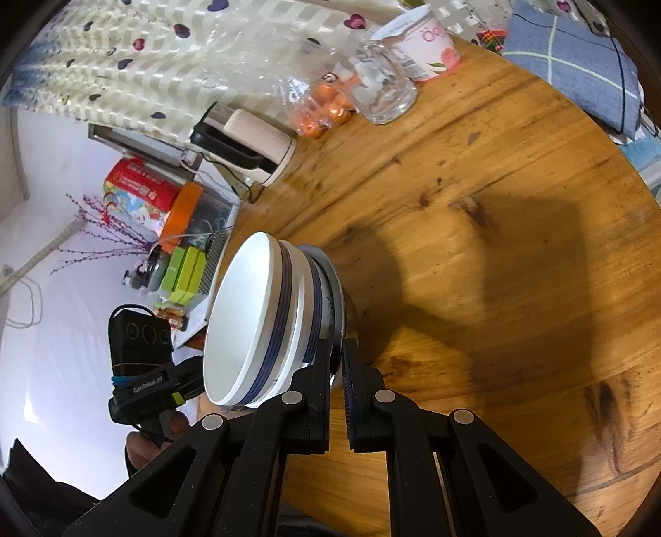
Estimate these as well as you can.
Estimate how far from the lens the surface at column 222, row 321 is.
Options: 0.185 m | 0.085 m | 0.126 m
0.185 m
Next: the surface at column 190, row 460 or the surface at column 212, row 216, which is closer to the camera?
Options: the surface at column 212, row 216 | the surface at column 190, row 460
the surface at column 190, row 460
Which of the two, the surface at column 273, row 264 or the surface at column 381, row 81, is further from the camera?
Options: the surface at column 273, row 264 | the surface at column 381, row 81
the surface at column 381, row 81
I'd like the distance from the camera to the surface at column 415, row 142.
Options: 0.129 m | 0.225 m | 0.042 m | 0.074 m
0.225 m
